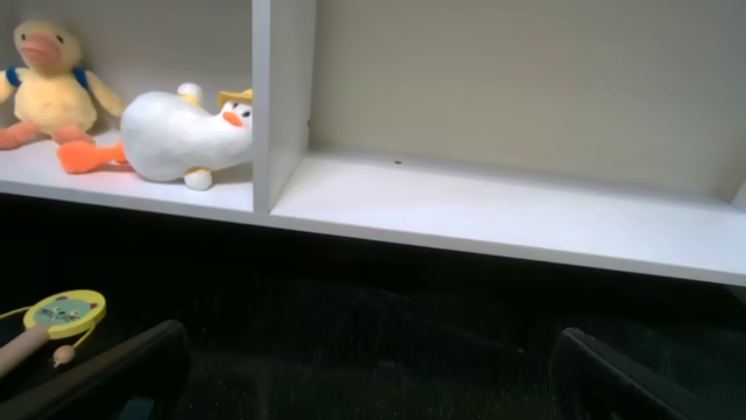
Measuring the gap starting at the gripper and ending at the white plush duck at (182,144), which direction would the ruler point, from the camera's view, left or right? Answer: Left.
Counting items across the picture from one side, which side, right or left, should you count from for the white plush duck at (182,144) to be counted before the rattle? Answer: Right.
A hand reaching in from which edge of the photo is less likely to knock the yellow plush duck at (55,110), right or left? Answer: Right.
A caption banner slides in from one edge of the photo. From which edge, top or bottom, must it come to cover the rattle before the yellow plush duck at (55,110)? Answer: Bottom.
